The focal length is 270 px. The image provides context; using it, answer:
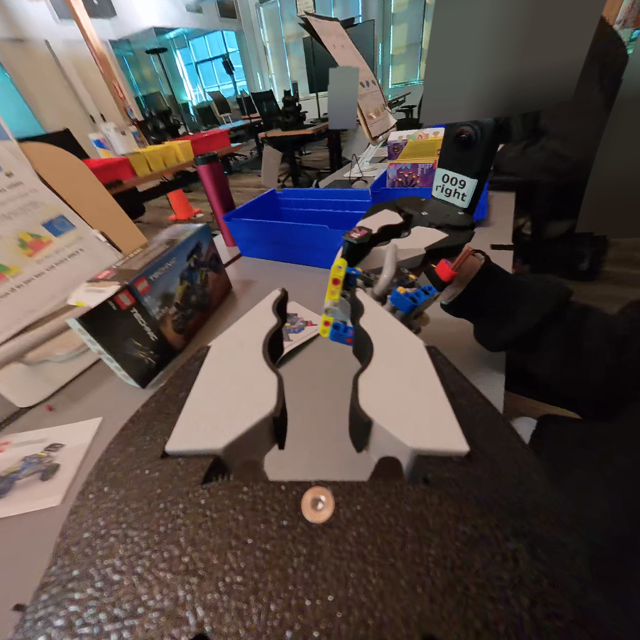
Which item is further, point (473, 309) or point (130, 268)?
point (130, 268)

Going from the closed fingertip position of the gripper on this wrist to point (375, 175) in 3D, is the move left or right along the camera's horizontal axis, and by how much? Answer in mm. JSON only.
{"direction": "right", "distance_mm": 239}

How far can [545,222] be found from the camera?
886 millimetres

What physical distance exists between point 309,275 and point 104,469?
526 millimetres

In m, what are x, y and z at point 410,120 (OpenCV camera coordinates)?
(1.338, -2.945, 3.970)

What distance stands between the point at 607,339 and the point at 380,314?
31.9cm

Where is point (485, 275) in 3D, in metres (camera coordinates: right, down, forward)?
(0.177, -0.048, 0.287)

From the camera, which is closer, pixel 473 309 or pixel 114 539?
pixel 114 539

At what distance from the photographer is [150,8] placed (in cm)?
481.5

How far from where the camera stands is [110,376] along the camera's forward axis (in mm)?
423

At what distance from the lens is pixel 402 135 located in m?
0.648

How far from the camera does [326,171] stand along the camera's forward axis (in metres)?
4.087

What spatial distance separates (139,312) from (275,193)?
0.531 m

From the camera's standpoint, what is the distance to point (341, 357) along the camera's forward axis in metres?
0.386

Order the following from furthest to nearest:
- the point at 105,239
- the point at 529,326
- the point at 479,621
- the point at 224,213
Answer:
1. the point at 224,213
2. the point at 105,239
3. the point at 529,326
4. the point at 479,621

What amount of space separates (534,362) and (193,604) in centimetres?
37.7

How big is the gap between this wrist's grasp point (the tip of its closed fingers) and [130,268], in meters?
0.346

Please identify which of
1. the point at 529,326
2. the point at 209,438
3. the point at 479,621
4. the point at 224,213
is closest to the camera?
the point at 479,621

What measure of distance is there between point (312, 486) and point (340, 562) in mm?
13

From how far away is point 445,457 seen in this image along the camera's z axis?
6.2 cm

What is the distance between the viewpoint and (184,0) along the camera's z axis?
16.358 ft

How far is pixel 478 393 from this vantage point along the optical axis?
78mm

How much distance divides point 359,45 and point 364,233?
6.877 metres

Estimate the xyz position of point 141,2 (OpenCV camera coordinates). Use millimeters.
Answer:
(-3144, -5597, 4738)

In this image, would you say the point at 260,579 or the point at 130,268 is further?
the point at 130,268

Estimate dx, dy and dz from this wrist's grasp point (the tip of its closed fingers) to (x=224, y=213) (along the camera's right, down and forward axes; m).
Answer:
(-0.244, -0.259, 0.534)

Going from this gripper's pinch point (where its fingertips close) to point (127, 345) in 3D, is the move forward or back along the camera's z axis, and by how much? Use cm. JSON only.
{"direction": "forward", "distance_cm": 20.2}
